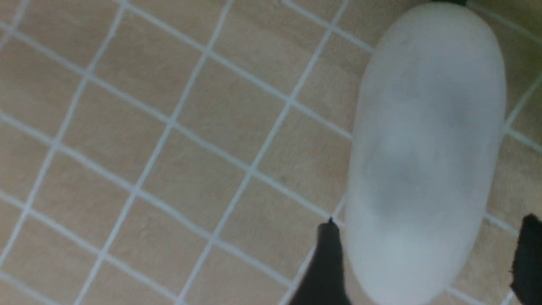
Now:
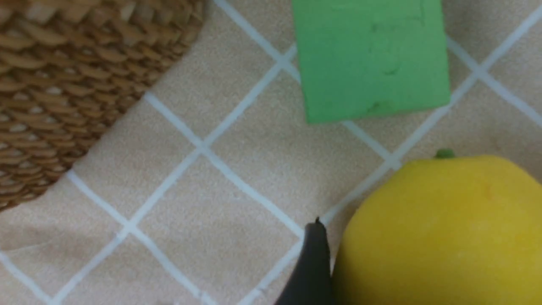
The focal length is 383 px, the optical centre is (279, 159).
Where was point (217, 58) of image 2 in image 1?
out of view
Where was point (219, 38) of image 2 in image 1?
out of view
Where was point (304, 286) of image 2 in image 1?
on the gripper
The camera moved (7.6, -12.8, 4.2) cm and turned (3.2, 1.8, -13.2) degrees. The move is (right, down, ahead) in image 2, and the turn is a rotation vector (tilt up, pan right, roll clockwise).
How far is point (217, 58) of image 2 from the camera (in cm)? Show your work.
In image 1: out of view, so can't triangulate
Estimated depth: about 12.7 cm
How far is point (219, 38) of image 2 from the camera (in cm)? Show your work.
In image 1: out of view, so can't triangulate
Estimated depth: about 12.6 cm
